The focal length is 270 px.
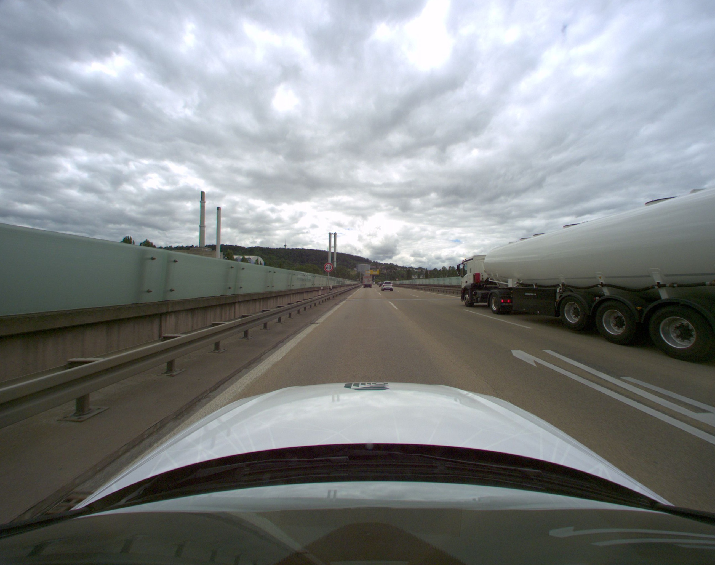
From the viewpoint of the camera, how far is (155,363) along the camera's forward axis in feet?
11.4

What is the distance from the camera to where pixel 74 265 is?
3.74 metres

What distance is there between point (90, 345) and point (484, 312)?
13.4 m

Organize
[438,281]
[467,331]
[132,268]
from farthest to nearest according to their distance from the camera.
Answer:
[438,281] > [467,331] > [132,268]

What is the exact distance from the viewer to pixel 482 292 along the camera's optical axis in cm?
1416

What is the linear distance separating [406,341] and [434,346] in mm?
760

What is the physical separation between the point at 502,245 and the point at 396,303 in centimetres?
796

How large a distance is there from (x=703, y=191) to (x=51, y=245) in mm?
10806

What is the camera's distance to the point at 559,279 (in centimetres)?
857

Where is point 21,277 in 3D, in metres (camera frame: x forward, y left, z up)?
(3.18, 4.05, 0.05)

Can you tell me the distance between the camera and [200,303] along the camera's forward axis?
6413 millimetres

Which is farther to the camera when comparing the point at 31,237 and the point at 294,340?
the point at 294,340

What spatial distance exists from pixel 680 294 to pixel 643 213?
1883 mm

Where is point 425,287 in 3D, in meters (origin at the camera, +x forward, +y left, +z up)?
(44.66, -10.56, -1.01)

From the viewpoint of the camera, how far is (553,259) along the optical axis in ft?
28.2

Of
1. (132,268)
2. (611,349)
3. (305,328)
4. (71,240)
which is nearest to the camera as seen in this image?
(71,240)

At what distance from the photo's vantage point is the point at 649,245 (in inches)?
225

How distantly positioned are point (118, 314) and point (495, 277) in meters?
14.4

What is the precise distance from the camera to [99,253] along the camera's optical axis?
404 centimetres

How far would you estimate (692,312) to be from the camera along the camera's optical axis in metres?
4.91

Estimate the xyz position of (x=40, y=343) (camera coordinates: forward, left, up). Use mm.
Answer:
(3357, 4037, -777)

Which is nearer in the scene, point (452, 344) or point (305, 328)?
point (452, 344)

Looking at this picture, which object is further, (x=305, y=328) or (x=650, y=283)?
(x=305, y=328)
